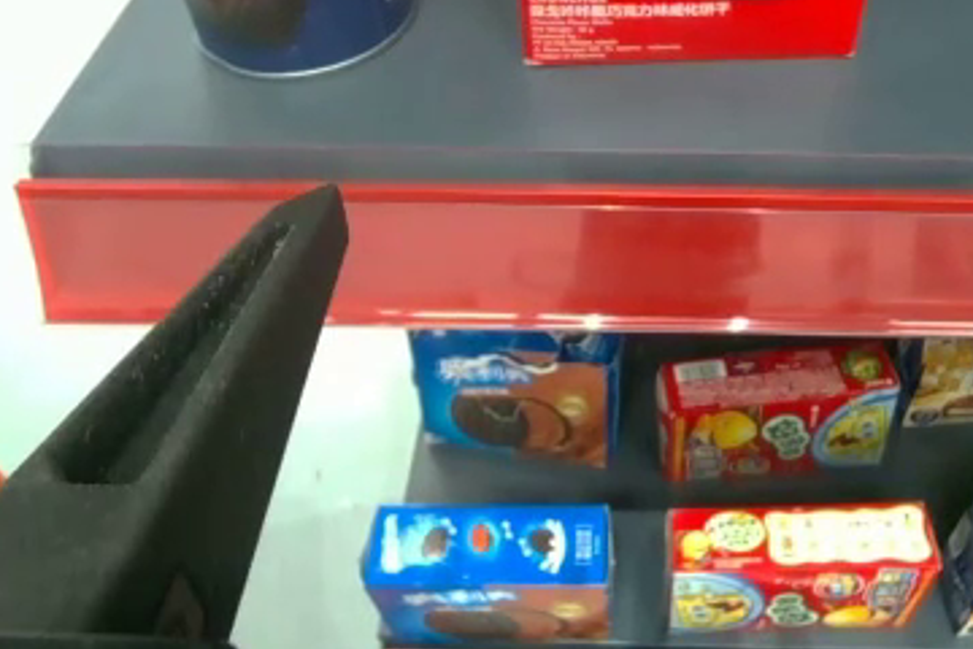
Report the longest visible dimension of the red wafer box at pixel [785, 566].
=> around 5.9 inches
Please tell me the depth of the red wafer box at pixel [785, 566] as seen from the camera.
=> around 19.4 inches
